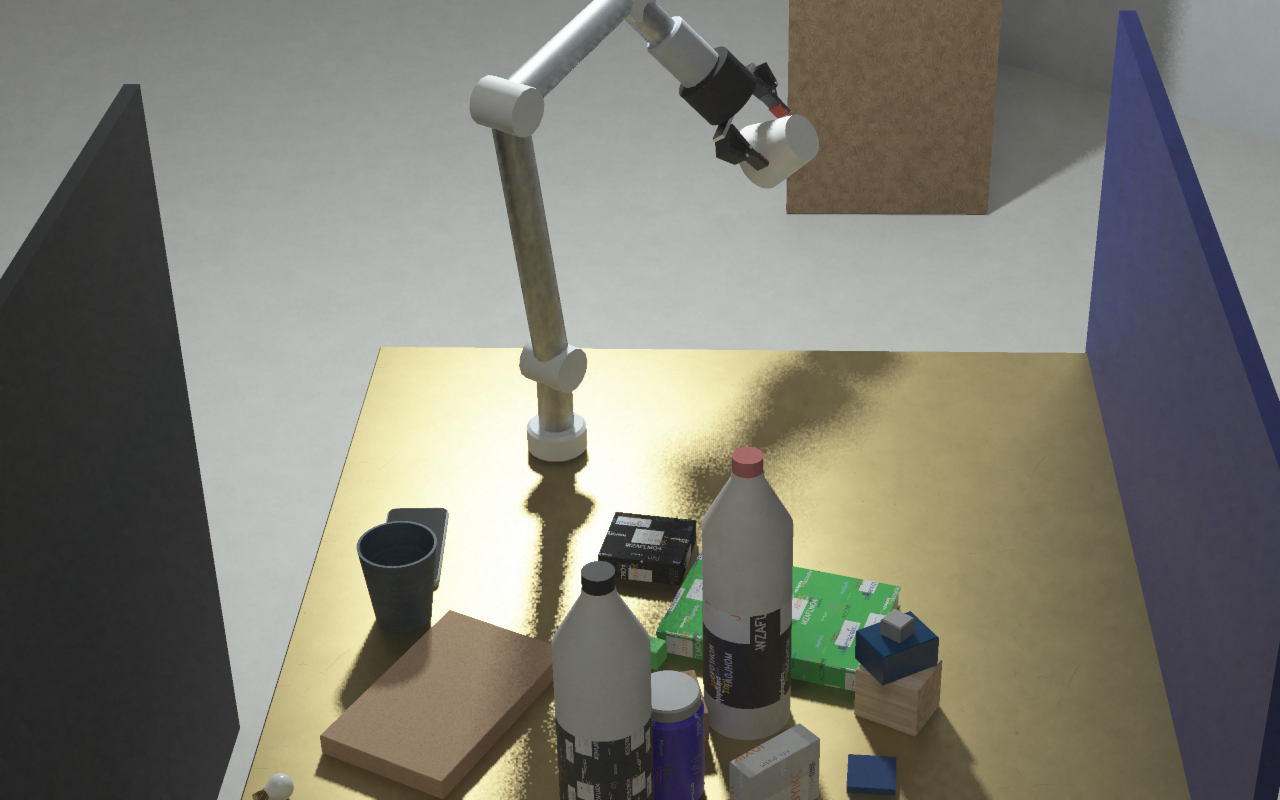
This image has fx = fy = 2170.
Query: Does the cup at pixel (399, 574) sit beyond the 600 cm mark from the camera?
Result: nope
Query: How far is the block at pixel (897, 626) located from the bulb at pixel (276, 788) in centimeters?
Result: 62 cm
Query: So how far is the box at pixel (649, 547) from the point at (832, 667) in centimeters?
Result: 28 cm
Query: Say which is nearer to the lens: the point at (256, 723) or the bulb at pixel (276, 788).
Result: the bulb at pixel (276, 788)
